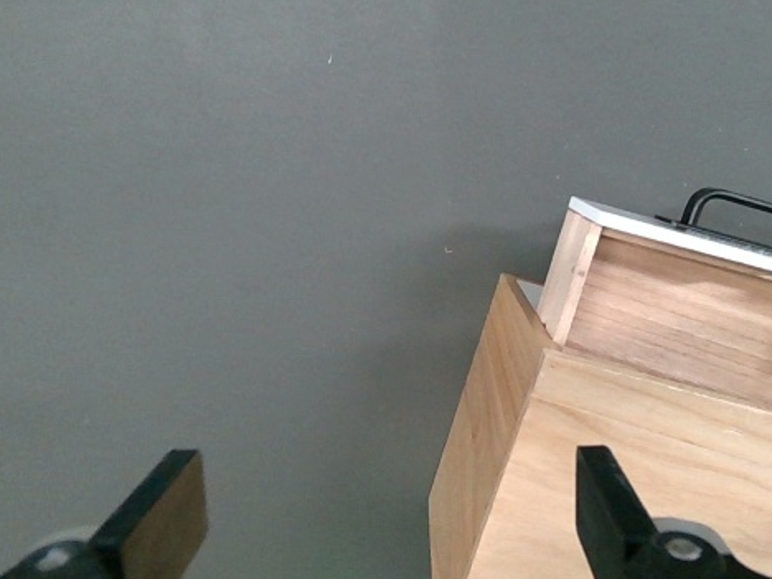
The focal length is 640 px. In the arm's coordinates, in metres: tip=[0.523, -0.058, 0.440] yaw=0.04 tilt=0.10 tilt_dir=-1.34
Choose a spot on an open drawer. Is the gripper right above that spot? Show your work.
Open drawer: pixel (723, 315)
Where the gripper would land: (412, 223)
Offset right in the image ≈ 0.237 m
Offset up in the image ≈ -0.054 m
Image right, in the arm's axes = (cos(yaw), sin(yaw)) = (cos(0.04), sin(0.04)) = (0.999, 0.040)
Image up, in the arm's axes = (-sin(yaw), cos(yaw)) = (-0.040, 0.999)
Move = offset right × image right + offset up × image up = 0.237 × (0.999, 0.040) + (-0.054) × (-0.040, 0.999) = (0.239, -0.044) m
Target = tip + move = (0.523, -0.058) + (0.239, -0.044) = (0.762, -0.102) m
Length of the move = √(0.239² + (-0.044)²) = 0.243 m
Lined up (within 0.02 m)? 0.243 ≥ 0.02, so no
